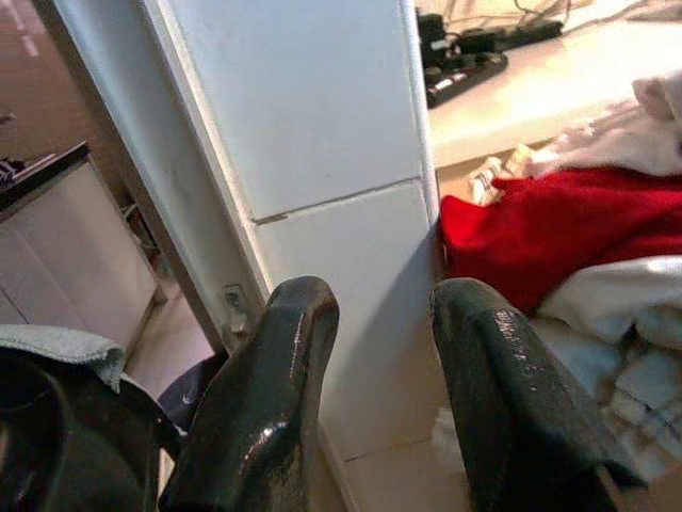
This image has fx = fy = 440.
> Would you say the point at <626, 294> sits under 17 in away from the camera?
Yep.
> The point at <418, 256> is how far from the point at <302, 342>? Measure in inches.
Best guess: 10.9 in.
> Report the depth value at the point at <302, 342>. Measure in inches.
2.7 in from the camera.
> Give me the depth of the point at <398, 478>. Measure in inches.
I'd estimate 19.2 in.
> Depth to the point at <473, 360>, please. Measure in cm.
Its depth is about 7.2 cm.
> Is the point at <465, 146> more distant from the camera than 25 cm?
Yep.
